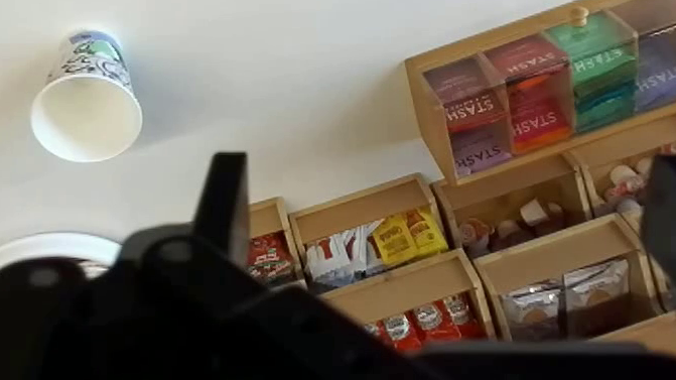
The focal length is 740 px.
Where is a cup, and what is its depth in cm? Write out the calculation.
Position in the image: (87, 113)
Endpoints: (64, 158), (120, 52)
Size in pixels = sqrt((120 - 64)^2 + (158 - 52)^2) = 120 px
Physical size: about 10.3 cm
Distance = focal length * physical size / size in pixels = 740 * 10.3 / 120 = 63.5 cm
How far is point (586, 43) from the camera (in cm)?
73.5
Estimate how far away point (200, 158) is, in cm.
80.4
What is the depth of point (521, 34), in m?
0.769
